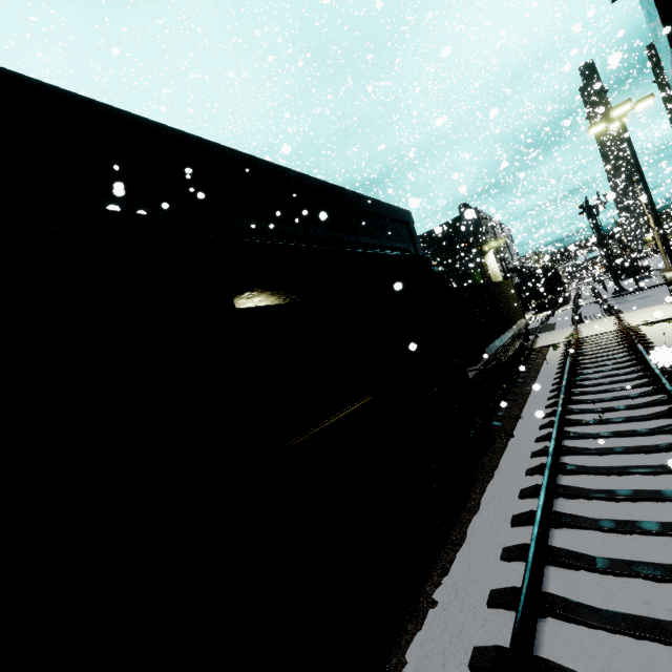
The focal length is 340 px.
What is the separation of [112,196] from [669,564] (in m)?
11.6

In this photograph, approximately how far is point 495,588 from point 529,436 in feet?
15.8

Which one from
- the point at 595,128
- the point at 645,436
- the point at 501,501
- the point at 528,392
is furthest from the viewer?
the point at 595,128

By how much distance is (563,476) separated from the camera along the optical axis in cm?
588

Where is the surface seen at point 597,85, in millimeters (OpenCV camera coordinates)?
(4355, -4163, 5586)

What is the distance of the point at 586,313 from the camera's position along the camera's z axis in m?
27.2

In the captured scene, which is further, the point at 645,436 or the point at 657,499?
the point at 645,436

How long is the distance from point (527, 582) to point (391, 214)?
19778mm

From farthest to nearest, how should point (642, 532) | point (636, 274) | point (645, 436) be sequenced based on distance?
point (636, 274) → point (645, 436) → point (642, 532)

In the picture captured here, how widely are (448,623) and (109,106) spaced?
12.3 metres

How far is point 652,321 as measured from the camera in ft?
52.1

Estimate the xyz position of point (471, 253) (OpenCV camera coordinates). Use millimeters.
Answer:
(17579, -10656, 43438)

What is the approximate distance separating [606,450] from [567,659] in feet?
14.1

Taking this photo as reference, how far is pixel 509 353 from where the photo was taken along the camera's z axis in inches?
569

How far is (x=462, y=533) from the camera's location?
539 centimetres

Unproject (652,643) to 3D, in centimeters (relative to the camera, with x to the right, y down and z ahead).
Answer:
(279, 271, 296)

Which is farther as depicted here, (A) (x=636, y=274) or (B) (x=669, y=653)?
(A) (x=636, y=274)

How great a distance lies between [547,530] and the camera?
4.53 m

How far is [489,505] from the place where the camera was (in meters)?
5.86

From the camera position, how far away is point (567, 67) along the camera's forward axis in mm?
9180

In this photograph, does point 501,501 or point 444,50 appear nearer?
point 444,50

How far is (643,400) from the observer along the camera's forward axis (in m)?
7.90

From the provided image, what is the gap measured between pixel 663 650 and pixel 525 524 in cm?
204
